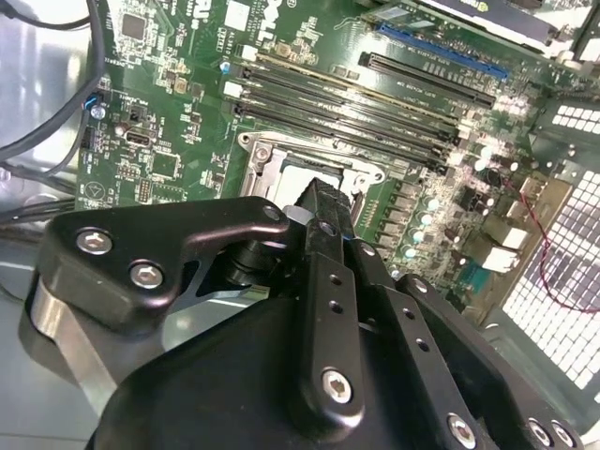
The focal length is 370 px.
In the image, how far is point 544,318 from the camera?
9.56 inches

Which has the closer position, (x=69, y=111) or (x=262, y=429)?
(x=262, y=429)

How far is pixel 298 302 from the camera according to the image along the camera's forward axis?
91mm

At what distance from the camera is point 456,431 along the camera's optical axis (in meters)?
0.064

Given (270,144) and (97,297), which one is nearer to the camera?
(97,297)

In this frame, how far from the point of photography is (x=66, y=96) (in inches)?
8.95

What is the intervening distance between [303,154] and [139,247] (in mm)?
178

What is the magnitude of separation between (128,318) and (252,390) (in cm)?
2.6

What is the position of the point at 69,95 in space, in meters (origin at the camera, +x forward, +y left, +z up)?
(0.227, 0.142, 0.079)

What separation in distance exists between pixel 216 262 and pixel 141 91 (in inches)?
6.18

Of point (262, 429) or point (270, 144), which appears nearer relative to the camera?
point (262, 429)

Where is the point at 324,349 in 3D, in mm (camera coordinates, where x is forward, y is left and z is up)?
(71, -5, -24)

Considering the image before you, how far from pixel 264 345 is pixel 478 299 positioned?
274 mm

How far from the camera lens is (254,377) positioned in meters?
0.068

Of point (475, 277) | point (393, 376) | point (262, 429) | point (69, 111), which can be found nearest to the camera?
point (262, 429)

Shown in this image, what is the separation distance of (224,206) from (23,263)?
22.2 cm

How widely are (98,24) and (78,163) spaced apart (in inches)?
3.33

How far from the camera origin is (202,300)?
0.106 meters

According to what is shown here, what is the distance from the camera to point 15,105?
0.226 m

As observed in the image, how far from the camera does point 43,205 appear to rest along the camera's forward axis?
250 mm

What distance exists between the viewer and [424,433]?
0.214 ft

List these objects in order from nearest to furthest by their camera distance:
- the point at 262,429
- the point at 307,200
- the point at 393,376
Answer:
1. the point at 262,429
2. the point at 393,376
3. the point at 307,200

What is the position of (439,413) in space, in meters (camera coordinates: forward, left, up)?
(0.066, -0.025, -0.035)
